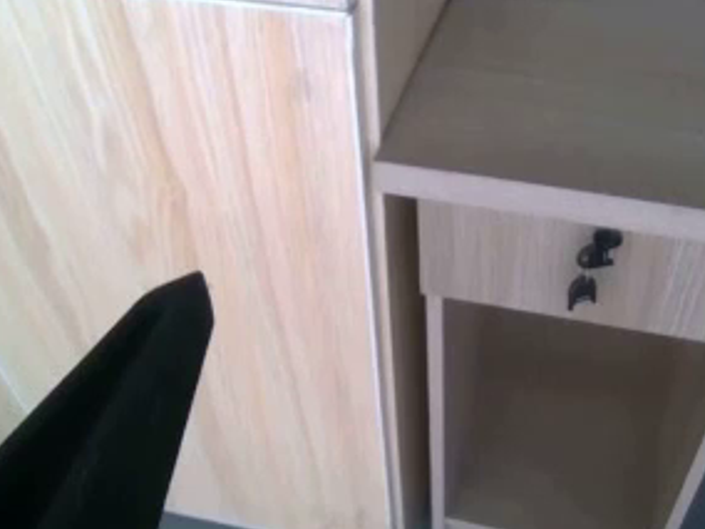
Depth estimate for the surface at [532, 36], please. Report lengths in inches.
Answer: 27.7
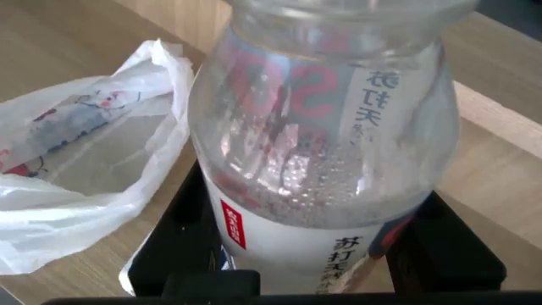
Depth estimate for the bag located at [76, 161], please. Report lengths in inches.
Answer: 14.4
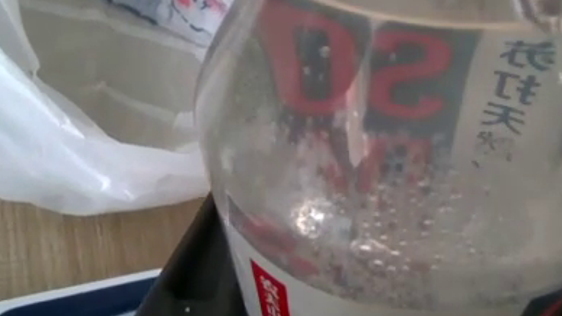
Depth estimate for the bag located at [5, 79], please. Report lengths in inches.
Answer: 6.9
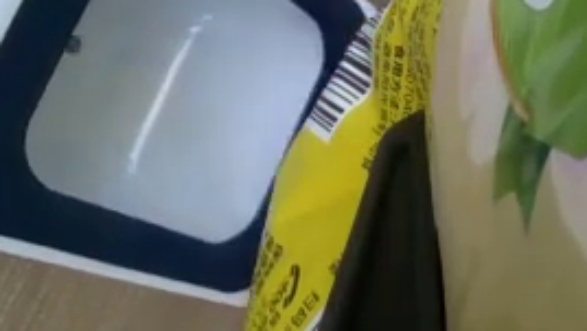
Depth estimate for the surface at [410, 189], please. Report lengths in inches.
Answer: 3.6
